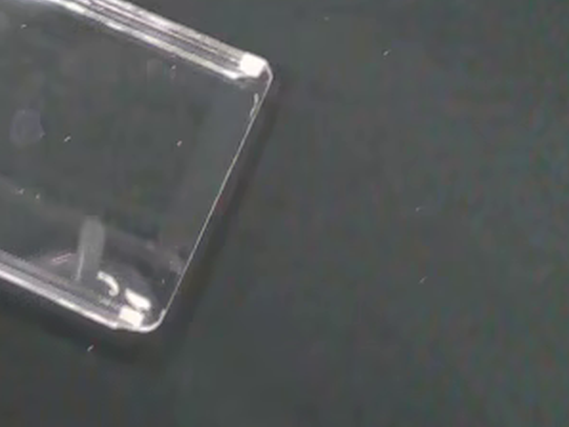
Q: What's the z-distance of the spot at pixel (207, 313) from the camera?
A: Approximately 33.9 cm.
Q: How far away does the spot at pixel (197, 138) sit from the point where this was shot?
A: 35.7 cm, roughly.
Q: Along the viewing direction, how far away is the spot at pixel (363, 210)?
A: About 35.9 cm from the camera.
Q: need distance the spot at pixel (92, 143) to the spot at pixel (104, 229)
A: Around 2.8 cm, point to point.
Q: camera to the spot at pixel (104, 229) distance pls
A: Somewhere near 34.1 cm.
